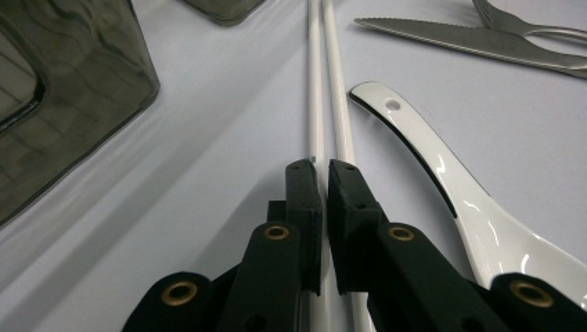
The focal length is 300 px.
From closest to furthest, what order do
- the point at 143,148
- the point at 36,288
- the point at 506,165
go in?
the point at 36,288
the point at 143,148
the point at 506,165

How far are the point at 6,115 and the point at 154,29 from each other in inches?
3.18

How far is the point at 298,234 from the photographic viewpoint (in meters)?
0.068

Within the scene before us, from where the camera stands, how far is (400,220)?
11.2 cm

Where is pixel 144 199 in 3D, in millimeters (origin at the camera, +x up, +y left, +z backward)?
(-12, 53, -107)

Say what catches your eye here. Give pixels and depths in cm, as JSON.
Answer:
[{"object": "white chopsticks", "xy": [337, 76], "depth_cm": 14.1}]

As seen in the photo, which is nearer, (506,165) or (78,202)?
(78,202)

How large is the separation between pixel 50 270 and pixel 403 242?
0.106 m

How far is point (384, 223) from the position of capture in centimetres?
7.4

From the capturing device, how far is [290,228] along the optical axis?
0.070 meters

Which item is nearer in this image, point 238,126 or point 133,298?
point 133,298

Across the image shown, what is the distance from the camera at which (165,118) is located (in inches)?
4.78

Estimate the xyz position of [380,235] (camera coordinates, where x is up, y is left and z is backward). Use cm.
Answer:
(-1.6, -2.0, -6.9)

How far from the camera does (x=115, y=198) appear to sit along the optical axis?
0.106 metres

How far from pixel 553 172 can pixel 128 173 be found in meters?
0.184

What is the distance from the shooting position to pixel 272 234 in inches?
2.74

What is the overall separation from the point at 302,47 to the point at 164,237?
0.106 metres

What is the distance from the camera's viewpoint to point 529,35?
0.175 metres
